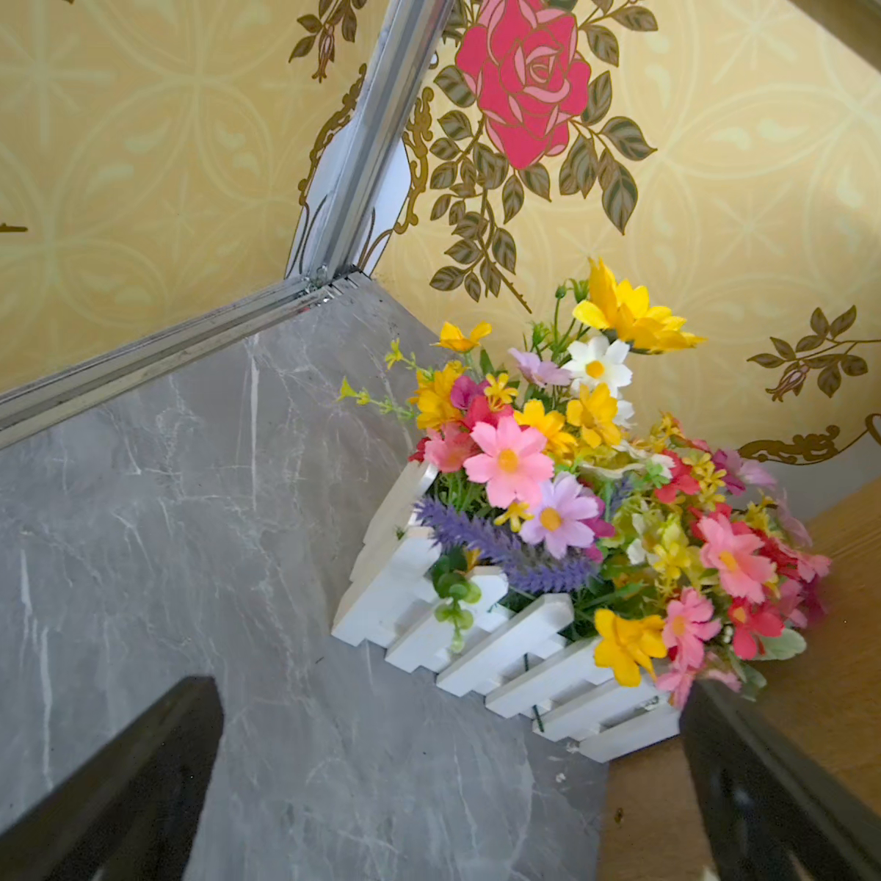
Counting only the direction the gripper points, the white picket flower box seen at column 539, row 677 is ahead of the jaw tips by 0.126 meters.
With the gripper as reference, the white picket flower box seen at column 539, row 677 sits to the right.
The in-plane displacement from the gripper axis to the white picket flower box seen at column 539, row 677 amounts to 0.054 meters to the right and 0.155 meters down.
